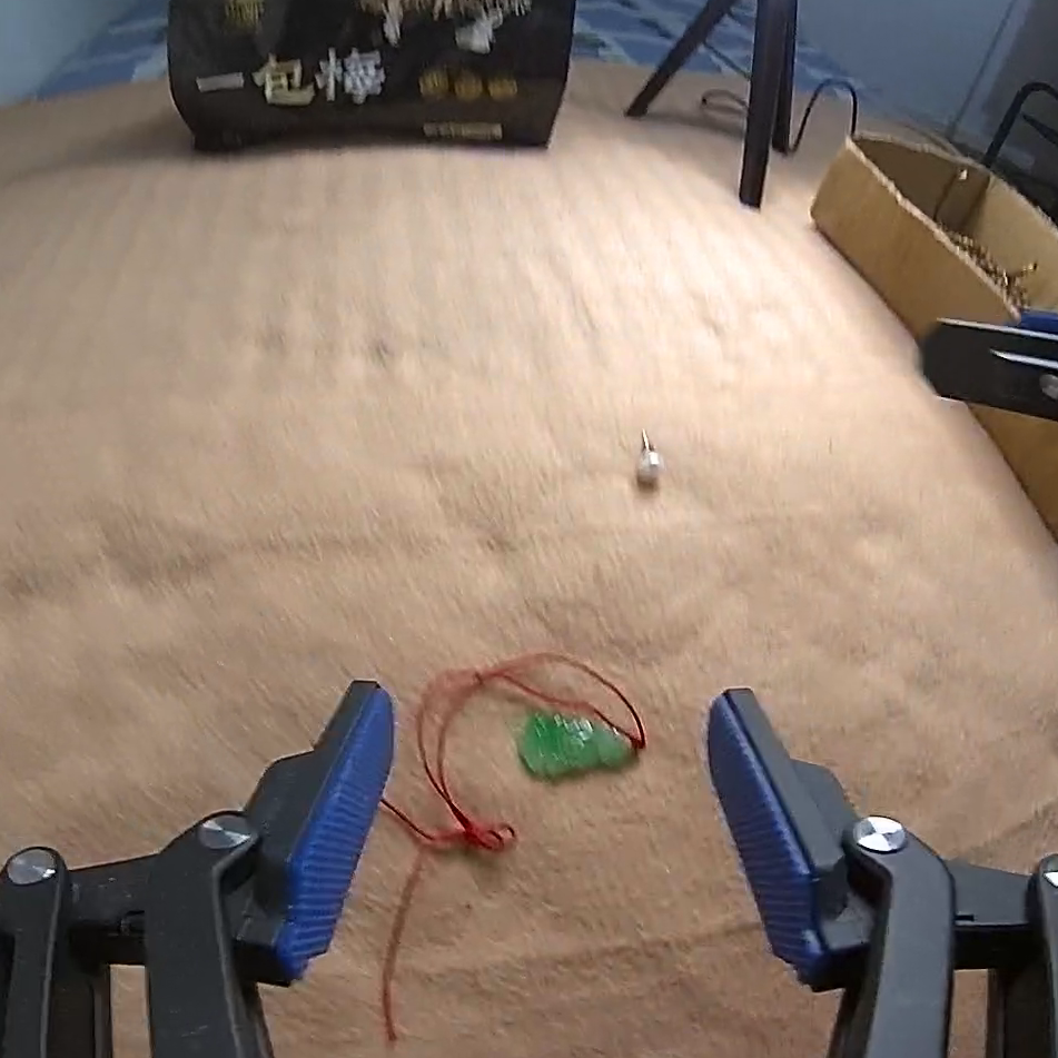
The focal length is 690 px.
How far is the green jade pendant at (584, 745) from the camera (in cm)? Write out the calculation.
Actual span ≈ 3.2 cm
Endpoints: (517, 745), (632, 745)
Span in pixels = 632 − 517 = 115 px
Depth = focal length × actual span ÷ span in pixels = 690 × 3.2 ÷ 115 = 19.2 cm
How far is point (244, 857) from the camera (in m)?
0.071
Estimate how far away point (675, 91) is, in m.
0.487
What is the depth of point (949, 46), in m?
1.433
